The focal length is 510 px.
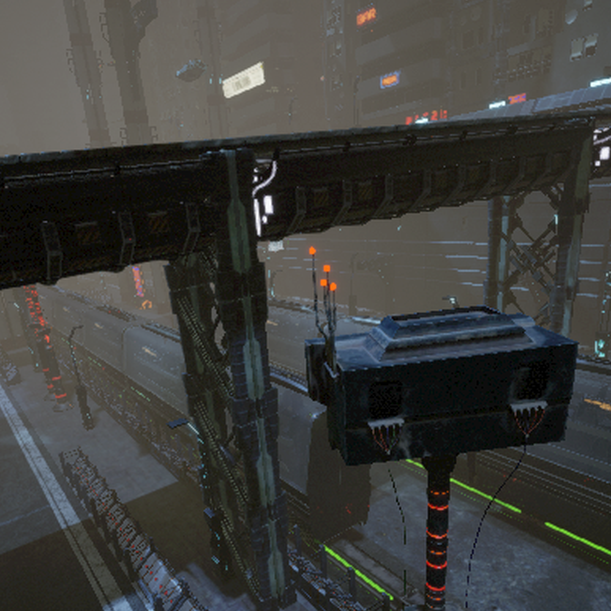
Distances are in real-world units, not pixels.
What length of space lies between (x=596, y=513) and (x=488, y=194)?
10.1m

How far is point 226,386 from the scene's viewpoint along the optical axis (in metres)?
12.0

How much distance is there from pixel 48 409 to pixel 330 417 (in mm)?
27688

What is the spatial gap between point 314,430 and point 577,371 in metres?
19.9

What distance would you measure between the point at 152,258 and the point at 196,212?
1329 millimetres

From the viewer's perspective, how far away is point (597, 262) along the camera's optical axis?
106 ft

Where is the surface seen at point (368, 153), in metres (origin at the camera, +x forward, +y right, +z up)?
(12.21, 1.28, 3.25)

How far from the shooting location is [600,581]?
15.8 meters

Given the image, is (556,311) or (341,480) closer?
(341,480)

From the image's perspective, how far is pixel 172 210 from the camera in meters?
9.58

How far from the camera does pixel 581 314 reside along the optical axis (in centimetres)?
3340

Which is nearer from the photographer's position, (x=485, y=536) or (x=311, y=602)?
(x=311, y=602)

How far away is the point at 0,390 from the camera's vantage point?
32518 millimetres

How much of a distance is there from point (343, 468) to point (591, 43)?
40.2 metres

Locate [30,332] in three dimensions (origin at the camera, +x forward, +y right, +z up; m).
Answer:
(34.93, -20.39, -1.95)

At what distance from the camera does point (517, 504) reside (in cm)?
1806

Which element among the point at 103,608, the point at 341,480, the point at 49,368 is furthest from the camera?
the point at 49,368

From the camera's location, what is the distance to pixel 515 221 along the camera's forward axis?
2188 cm

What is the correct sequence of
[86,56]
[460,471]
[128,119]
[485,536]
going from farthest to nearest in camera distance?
[86,56] > [128,119] > [460,471] > [485,536]

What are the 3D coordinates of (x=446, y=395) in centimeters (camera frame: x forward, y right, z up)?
(596, 155, -106)

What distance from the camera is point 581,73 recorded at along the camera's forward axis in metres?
43.7

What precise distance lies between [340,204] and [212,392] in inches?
238
